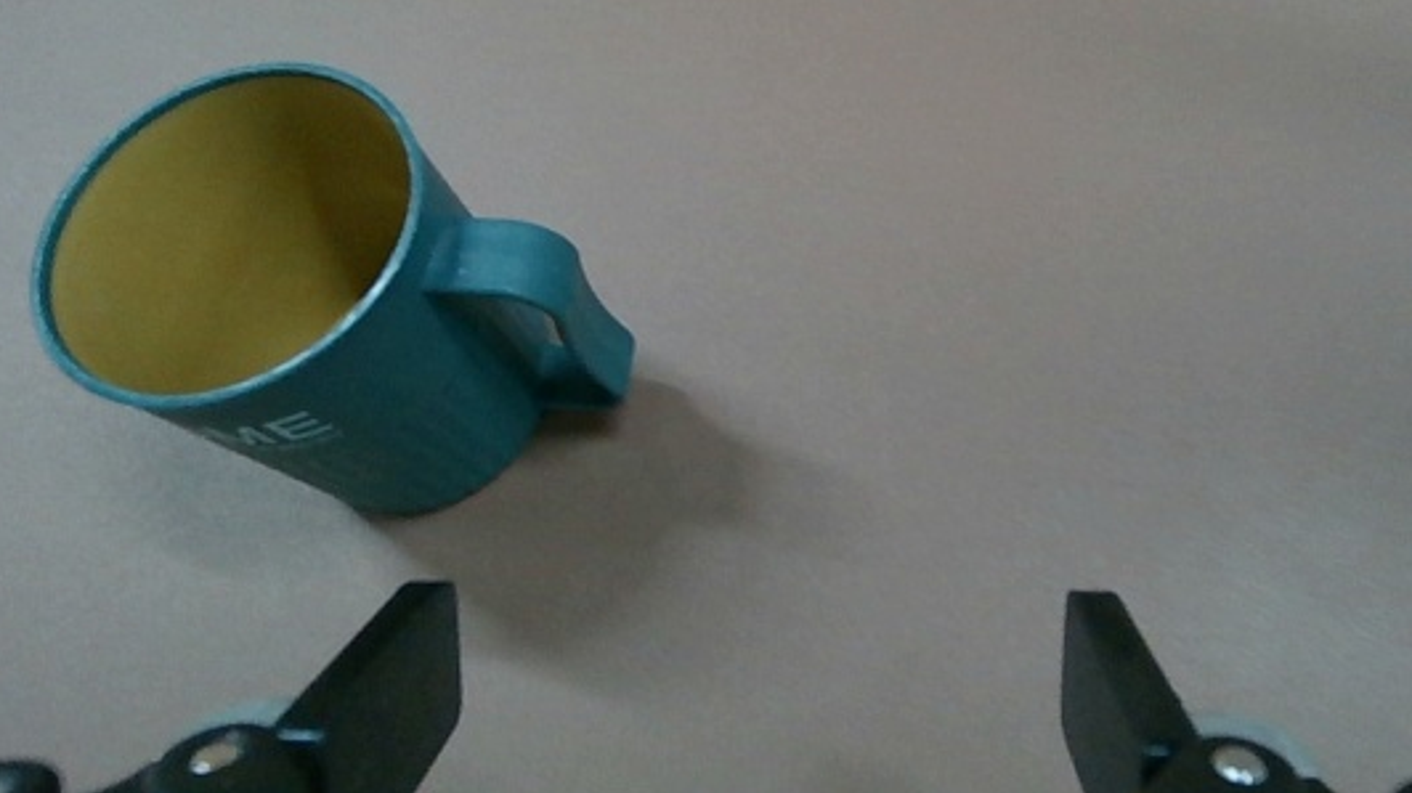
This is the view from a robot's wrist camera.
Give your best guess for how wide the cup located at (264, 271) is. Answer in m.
About 0.080 m.

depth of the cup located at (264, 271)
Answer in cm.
About 27.0 cm.

